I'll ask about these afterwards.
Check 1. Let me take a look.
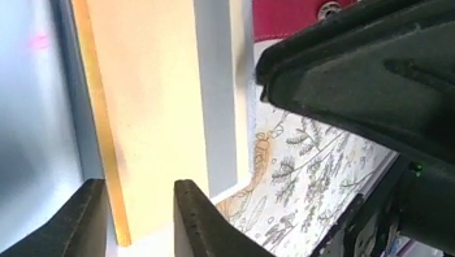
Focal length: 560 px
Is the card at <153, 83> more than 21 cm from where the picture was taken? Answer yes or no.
No.
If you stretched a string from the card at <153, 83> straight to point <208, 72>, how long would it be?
2.3 cm.
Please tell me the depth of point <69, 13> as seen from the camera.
13.2 cm.
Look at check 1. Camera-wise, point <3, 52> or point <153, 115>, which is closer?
Point <3, 52>.
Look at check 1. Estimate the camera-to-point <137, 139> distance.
16.2 cm.
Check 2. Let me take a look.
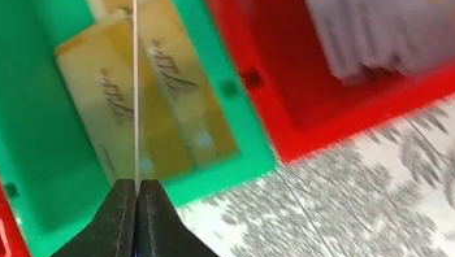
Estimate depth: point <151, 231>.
10.1 cm.
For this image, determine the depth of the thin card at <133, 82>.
29.1 cm.
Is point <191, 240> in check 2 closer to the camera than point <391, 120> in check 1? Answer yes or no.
Yes.
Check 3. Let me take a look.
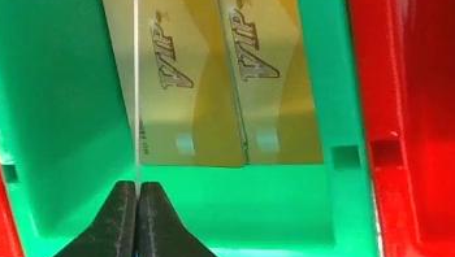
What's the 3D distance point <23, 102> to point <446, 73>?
14.5 cm.
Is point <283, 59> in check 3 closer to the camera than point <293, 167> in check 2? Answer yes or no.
Yes.
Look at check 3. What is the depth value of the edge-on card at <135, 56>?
22.9 cm.
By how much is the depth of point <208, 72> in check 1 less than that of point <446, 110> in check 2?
9.4 cm.
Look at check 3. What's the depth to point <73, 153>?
20.8 cm.
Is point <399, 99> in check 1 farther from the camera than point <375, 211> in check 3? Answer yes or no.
Yes.
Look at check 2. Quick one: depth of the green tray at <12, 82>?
26.4 cm.
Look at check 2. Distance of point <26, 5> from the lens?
30.3 cm.
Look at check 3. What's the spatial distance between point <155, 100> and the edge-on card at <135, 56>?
2.0 cm.
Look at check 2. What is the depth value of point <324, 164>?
28.7 cm.
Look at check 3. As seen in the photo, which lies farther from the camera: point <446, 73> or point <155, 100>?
Point <155, 100>.
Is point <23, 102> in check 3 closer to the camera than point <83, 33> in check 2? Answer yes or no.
Yes.
